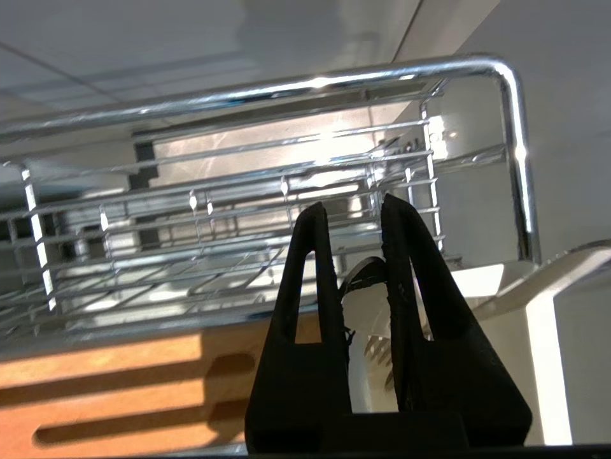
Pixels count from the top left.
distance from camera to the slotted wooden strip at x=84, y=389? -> The slotted wooden strip at x=84, y=389 sits 0.160 meters from the camera.
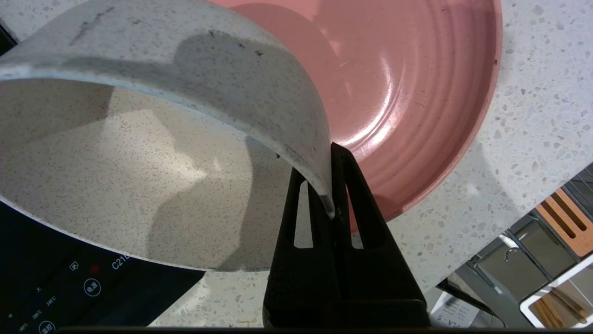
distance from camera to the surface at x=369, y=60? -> The surface at x=369, y=60 sits 0.179 meters from the camera.
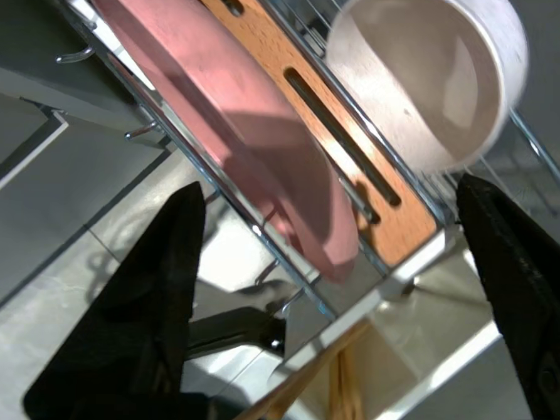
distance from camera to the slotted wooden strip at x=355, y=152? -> The slotted wooden strip at x=355, y=152 sits 0.259 meters from the camera.
